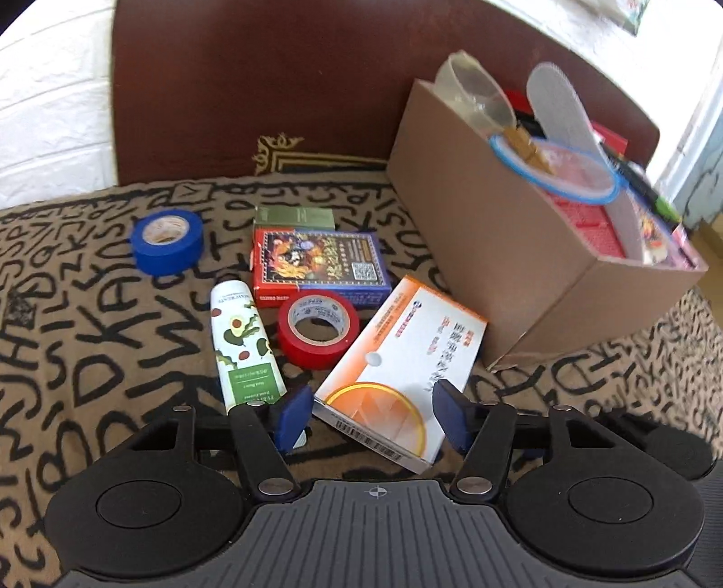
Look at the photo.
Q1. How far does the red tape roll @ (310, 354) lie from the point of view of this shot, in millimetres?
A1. ~180 mm.

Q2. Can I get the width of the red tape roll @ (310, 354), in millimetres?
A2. ~46 mm.

